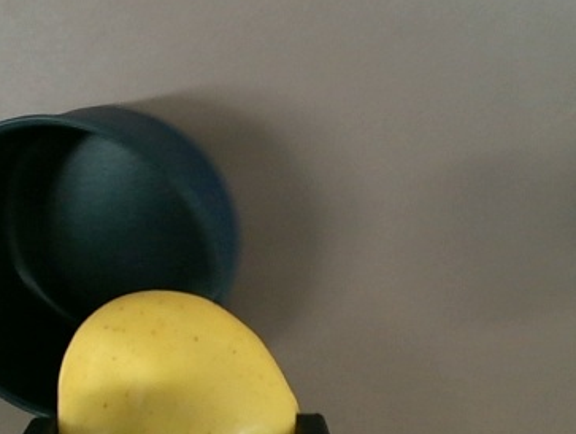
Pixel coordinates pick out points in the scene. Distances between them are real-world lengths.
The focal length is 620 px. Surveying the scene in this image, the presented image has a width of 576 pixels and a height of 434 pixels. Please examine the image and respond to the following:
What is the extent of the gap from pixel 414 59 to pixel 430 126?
37 mm

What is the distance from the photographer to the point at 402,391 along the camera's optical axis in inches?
15.50

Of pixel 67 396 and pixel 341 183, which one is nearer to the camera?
pixel 67 396

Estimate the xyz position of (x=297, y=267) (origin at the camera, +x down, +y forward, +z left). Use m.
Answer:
(0.031, 0.377, -0.005)

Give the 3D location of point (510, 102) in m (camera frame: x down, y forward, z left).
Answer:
(-0.060, 0.336, -0.115)

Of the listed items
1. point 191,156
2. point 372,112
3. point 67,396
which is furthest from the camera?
point 372,112

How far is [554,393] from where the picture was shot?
383 mm

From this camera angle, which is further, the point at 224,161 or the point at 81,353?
the point at 224,161

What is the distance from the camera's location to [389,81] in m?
0.339

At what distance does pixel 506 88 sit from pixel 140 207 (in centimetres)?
21.5

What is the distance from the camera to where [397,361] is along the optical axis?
388 millimetres

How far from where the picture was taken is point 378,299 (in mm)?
377

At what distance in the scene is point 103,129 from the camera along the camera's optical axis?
0.267 meters

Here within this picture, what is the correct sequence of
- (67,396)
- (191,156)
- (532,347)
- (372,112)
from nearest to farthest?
(67,396), (191,156), (372,112), (532,347)

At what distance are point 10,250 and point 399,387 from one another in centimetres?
25.7

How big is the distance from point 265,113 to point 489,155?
4.87 inches

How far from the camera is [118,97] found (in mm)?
355

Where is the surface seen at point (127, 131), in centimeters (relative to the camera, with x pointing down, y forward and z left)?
(-4.0, 27.8, 7.4)

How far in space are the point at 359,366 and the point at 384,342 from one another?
23 millimetres

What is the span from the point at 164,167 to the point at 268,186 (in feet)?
0.337

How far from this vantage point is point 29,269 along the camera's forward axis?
14.72 inches

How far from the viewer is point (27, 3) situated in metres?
0.343

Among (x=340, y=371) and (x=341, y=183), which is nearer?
(x=341, y=183)
